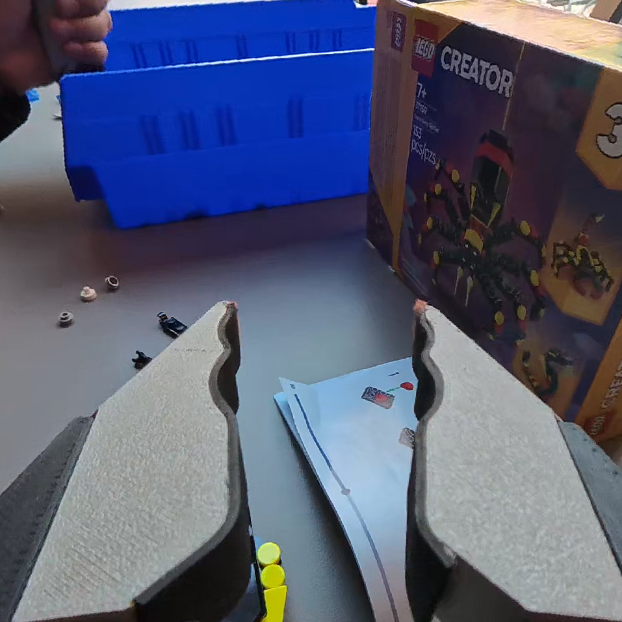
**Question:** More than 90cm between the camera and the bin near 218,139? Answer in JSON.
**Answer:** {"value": false}

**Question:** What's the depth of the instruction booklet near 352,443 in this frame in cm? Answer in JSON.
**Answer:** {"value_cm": 20.2}

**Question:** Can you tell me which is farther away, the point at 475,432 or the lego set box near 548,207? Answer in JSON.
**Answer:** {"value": "lego set box near 548,207"}

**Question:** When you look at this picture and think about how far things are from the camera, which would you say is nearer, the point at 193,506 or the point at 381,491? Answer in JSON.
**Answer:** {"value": "point at 193,506"}

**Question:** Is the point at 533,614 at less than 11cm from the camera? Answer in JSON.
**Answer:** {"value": true}

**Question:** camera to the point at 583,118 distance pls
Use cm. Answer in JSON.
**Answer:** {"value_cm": 16.9}

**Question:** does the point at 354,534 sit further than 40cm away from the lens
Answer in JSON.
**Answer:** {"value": false}

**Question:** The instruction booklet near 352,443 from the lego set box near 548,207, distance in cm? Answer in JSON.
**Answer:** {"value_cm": 11.4}

